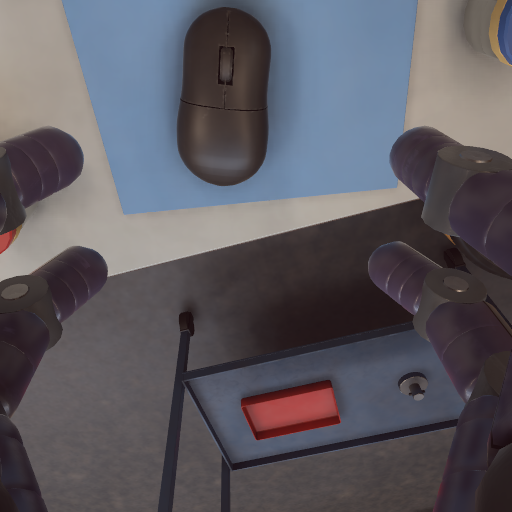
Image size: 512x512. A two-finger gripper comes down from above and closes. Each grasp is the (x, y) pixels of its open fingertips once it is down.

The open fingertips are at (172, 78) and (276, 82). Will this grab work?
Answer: Yes

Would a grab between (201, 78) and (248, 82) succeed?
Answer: No

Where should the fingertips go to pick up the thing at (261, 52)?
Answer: [[163, 99], [283, 102]]

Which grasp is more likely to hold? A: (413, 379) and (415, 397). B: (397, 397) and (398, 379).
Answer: A

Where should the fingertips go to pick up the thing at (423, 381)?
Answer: [[399, 392], [430, 381]]

